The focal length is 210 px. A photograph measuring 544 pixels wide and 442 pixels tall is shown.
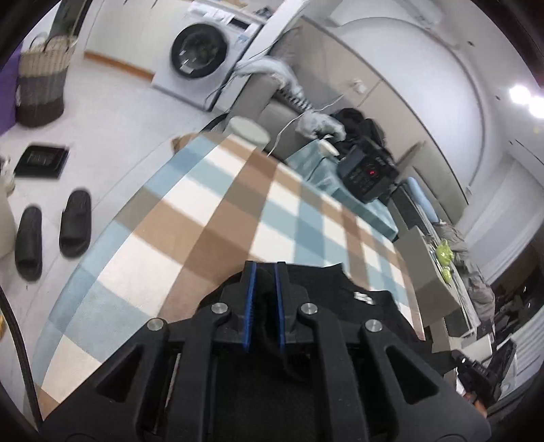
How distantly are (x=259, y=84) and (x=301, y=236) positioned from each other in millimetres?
1310

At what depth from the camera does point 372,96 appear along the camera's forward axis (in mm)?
2099

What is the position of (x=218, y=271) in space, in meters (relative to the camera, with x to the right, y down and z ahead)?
(-0.057, 0.069, 0.243)

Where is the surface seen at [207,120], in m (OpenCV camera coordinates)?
(-0.495, -0.791, 1.593)

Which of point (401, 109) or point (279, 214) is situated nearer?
point (279, 214)

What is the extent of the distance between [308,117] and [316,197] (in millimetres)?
1161

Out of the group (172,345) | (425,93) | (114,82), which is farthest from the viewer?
(425,93)

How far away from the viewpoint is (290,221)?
1.281 feet

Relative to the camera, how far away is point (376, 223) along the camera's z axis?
1129 millimetres

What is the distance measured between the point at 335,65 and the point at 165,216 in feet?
8.151

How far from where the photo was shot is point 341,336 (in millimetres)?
61

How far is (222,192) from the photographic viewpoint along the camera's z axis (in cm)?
33.7

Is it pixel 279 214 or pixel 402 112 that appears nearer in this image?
pixel 279 214

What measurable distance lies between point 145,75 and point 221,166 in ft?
6.565

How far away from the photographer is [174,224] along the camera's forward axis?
24.7cm

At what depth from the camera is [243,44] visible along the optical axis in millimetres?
1230

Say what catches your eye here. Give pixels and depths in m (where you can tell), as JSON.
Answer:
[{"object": "woven basket", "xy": [41, 85]}, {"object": "black knitted garment", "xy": [360, 299], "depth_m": 0.342}, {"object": "washing machine", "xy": [201, 58], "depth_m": 1.292}]

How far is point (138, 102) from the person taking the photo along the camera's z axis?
4.067 ft
